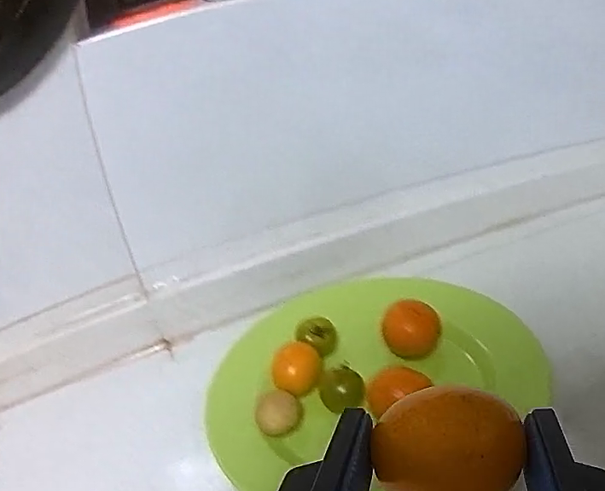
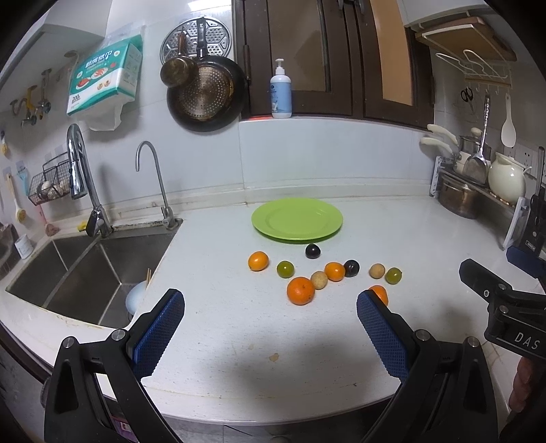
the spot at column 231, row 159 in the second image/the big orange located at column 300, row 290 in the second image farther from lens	The spot at column 231, row 159 in the second image.
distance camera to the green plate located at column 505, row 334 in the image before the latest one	32.9 cm.
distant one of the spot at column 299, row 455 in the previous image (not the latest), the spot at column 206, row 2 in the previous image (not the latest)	The spot at column 206, row 2 in the previous image (not the latest).
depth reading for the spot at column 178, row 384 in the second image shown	18.3 cm.
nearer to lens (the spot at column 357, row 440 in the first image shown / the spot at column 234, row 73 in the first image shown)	The spot at column 357, row 440 in the first image shown.
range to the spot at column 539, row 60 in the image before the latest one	43.7 cm.
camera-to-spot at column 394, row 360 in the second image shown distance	6.1 cm.
